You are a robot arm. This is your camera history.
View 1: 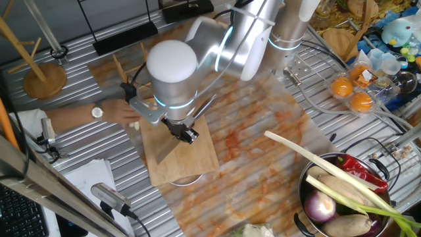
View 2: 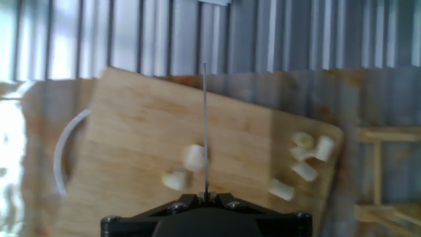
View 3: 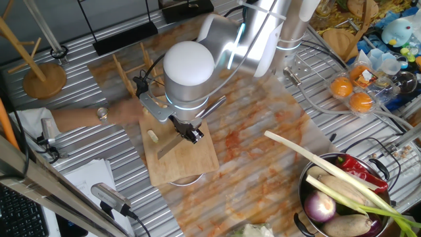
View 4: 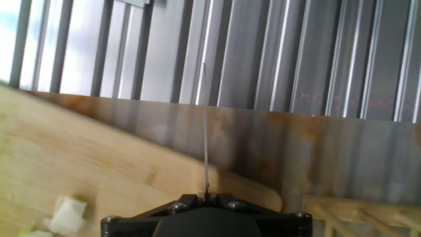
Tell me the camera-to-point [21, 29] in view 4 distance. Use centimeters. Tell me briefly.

Somewhere near 29.8 cm.

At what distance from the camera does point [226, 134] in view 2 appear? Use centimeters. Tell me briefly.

Close to 39.4 cm.

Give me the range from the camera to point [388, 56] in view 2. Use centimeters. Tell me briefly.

43.6 cm, roughly.

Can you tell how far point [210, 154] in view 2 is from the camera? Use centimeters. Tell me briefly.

Approximately 39.2 cm.

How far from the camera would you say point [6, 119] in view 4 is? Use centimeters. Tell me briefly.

Somewhere near 28.0 cm.

